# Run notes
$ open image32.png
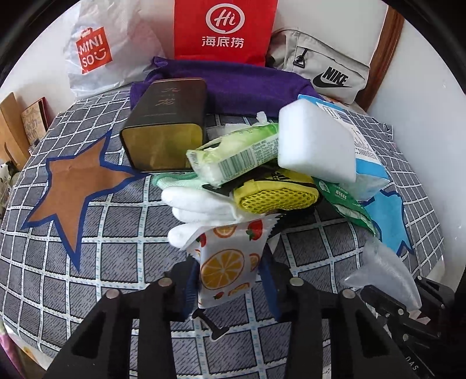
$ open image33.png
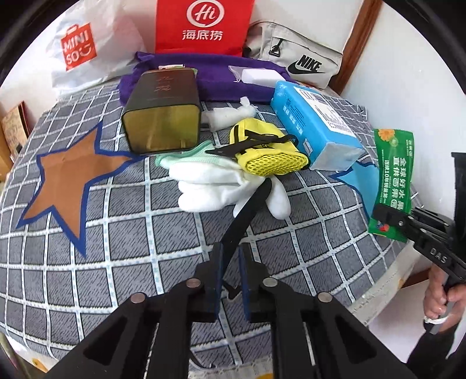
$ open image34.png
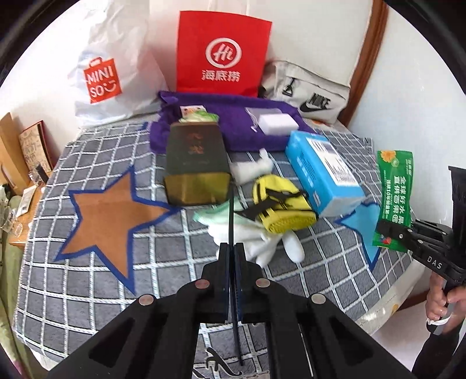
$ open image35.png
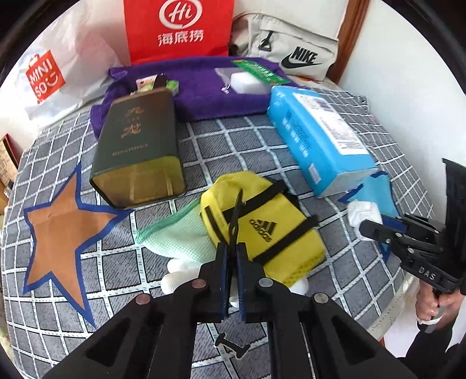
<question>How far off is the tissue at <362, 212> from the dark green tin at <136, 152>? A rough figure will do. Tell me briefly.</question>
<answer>Just about 22 centimetres.</answer>
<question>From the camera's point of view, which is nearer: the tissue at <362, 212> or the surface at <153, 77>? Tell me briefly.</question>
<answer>The tissue at <362, 212>.</answer>
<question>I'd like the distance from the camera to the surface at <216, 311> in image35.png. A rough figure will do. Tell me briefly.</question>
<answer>6 centimetres or so.</answer>
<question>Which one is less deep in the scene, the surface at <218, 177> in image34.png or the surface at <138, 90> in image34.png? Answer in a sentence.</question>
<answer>The surface at <218, 177> in image34.png is nearer.</answer>
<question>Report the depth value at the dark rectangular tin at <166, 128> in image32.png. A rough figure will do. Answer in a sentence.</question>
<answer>The camera is 14 centimetres from the dark rectangular tin at <166, 128> in image32.png.</answer>
